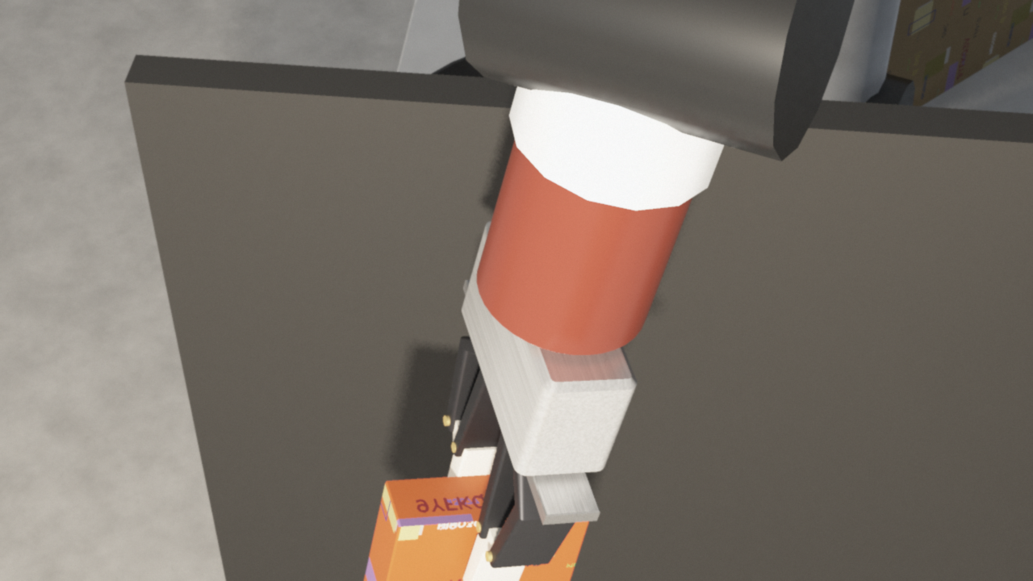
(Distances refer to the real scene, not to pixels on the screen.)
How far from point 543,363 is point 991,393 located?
0.326m

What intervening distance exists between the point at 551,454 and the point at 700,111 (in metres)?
0.172

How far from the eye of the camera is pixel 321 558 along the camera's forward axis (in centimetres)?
106.7

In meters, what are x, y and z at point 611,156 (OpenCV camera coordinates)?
(0.031, -0.044, 0.602)

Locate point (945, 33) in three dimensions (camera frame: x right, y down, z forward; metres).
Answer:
(0.336, -0.201, 1.445)

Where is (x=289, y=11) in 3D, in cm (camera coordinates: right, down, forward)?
(-32.5, -39.9, 263.7)

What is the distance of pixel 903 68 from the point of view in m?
1.433

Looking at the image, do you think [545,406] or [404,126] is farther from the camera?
[404,126]

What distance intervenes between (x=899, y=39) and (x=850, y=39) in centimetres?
22.8

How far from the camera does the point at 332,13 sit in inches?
103.67

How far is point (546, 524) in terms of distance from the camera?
68.9 centimetres

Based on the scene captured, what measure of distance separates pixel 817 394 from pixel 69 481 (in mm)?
1300

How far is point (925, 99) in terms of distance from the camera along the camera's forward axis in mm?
1484

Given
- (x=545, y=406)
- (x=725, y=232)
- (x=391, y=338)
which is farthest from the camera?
(x=391, y=338)

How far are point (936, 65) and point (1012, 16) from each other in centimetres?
9.1

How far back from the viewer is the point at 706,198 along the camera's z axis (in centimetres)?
83.5

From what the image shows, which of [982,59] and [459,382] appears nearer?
[459,382]

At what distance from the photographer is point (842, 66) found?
120.4cm

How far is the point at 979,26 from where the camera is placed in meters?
1.474

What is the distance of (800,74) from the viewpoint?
574 millimetres

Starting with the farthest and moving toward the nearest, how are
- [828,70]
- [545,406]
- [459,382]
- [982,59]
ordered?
[982,59] > [459,382] > [545,406] > [828,70]

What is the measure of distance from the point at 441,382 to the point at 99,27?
180.6cm
